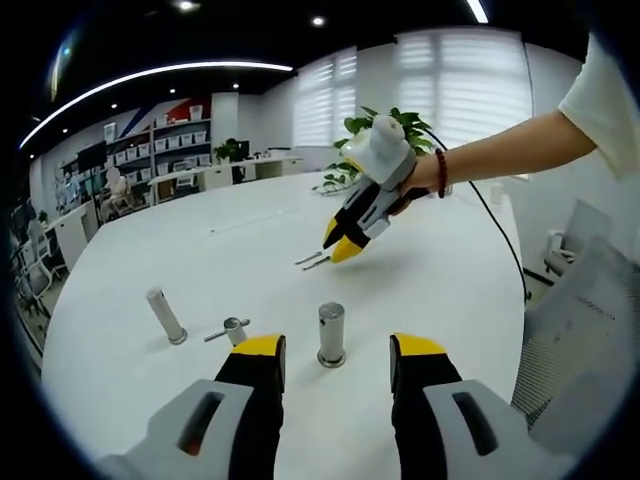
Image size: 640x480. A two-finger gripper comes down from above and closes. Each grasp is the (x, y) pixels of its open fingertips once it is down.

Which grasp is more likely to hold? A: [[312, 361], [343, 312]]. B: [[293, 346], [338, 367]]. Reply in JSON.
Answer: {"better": "A", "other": "slips"}

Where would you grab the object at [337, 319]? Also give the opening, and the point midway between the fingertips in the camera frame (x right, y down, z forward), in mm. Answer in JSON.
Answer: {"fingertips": [[310, 326], [353, 344]], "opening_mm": 40, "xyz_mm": [-3, 76, 163]}

